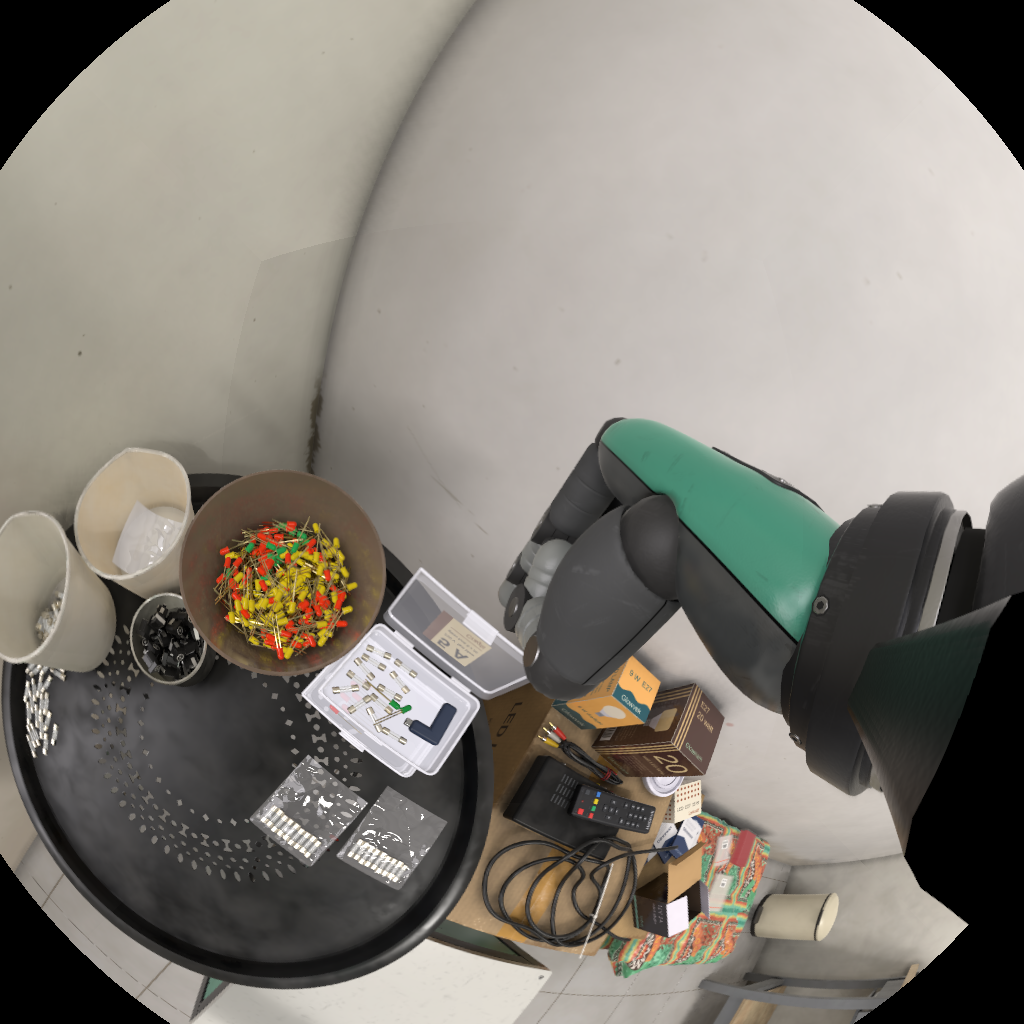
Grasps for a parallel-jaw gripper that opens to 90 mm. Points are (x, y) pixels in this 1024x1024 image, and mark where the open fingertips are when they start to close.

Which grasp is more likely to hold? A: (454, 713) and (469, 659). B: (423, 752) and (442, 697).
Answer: B

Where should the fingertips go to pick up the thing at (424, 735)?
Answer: [[416, 756], [432, 687]]

